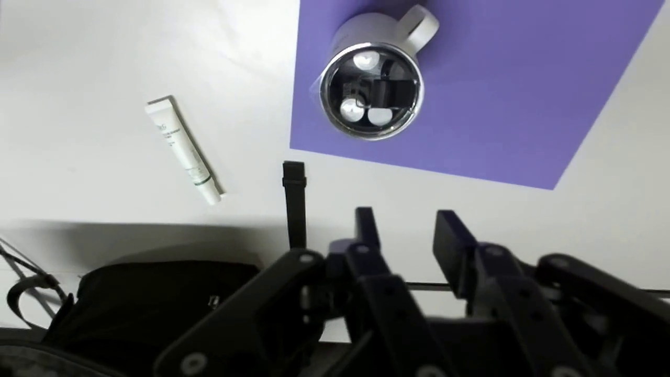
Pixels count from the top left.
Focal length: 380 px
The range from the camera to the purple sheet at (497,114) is 0.421 meters.
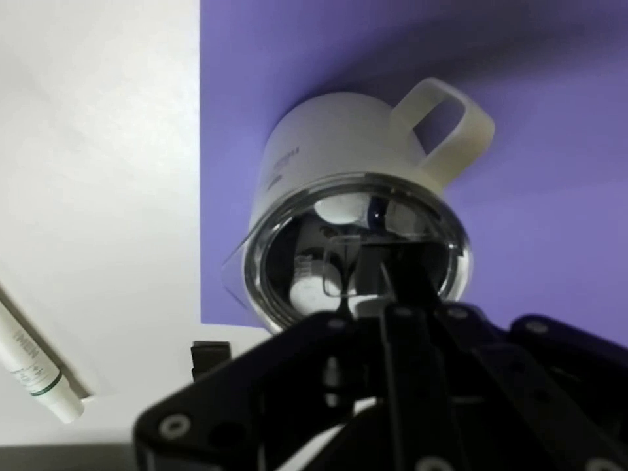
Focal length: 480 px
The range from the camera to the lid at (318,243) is 0.189 meters.
